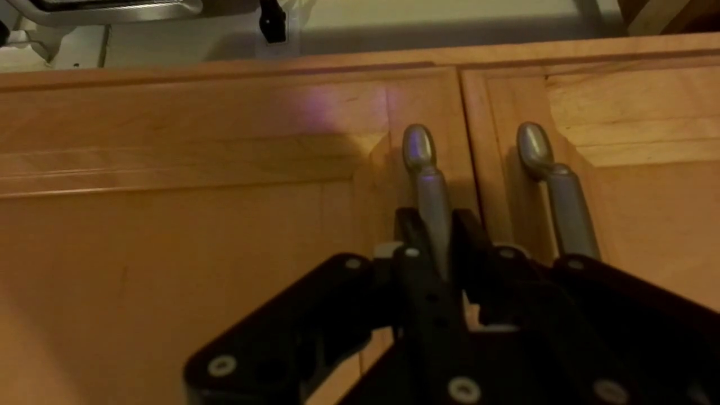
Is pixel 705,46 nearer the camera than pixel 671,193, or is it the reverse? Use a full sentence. Comparing how far pixel 705,46 and pixel 671,193 are from the camera, the nearer is pixel 671,193.
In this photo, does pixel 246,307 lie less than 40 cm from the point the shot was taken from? yes
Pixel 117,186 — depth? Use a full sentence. From the lens, pixel 117,186 is about 19.7 cm away.
